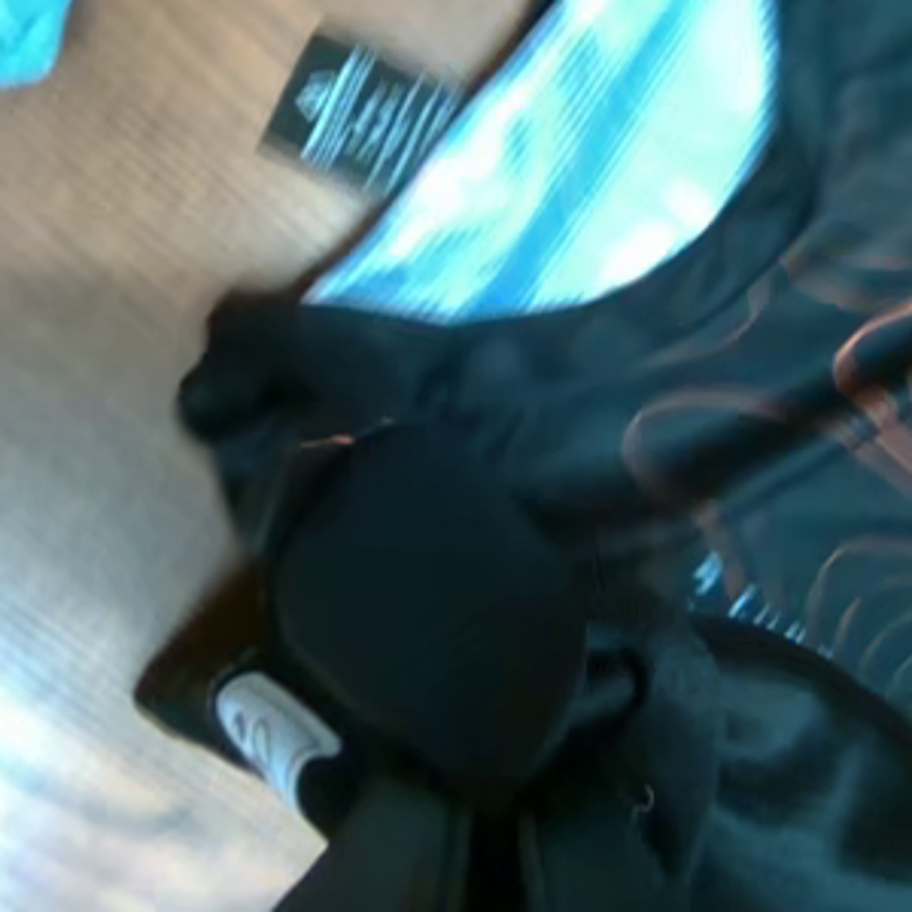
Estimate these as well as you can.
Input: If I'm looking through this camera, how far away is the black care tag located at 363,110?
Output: The black care tag located at 363,110 sits about 22.1 centimetres away.
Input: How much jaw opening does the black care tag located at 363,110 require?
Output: I'd estimate 3.4 centimetres.
